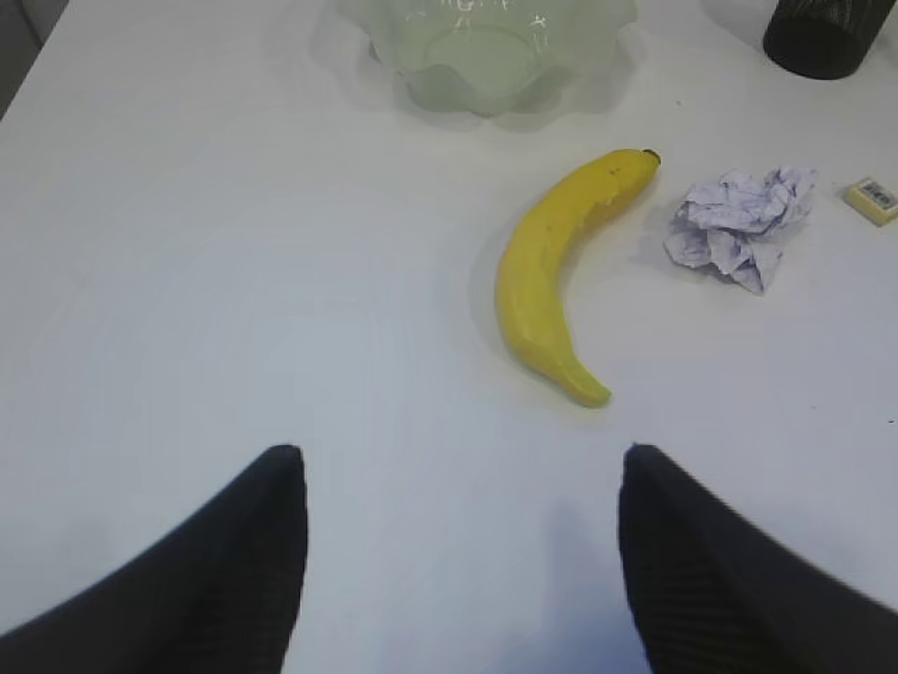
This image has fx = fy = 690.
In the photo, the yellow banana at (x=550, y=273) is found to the right of the gripper.
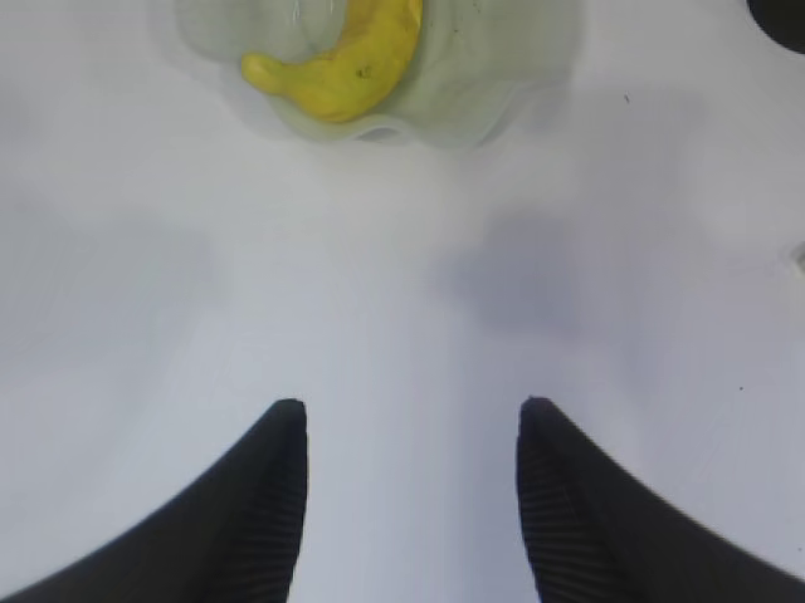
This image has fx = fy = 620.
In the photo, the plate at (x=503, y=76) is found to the right of the gripper.
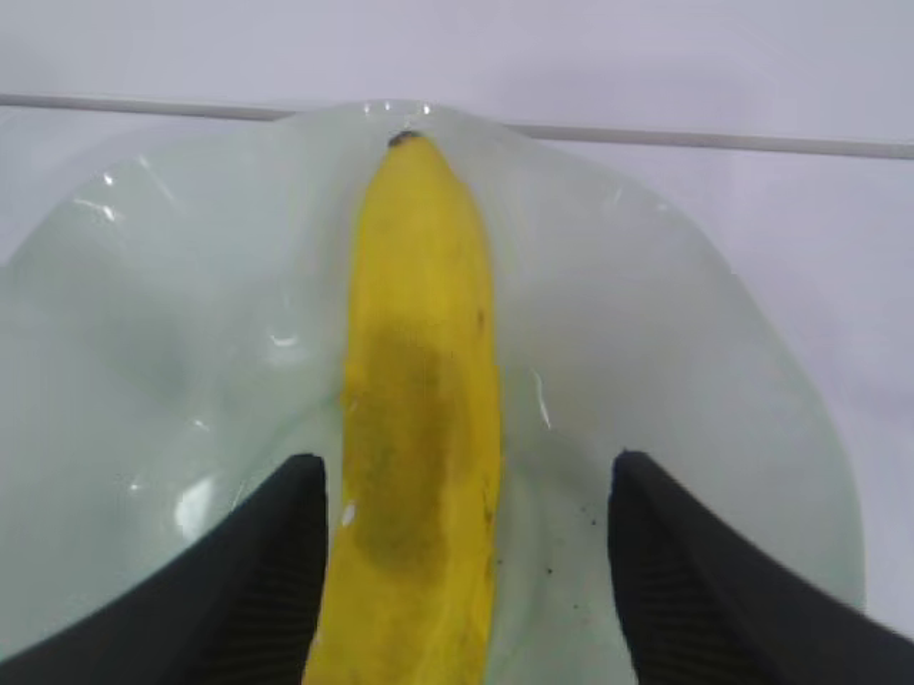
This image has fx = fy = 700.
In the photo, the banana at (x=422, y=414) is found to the left of the gripper.
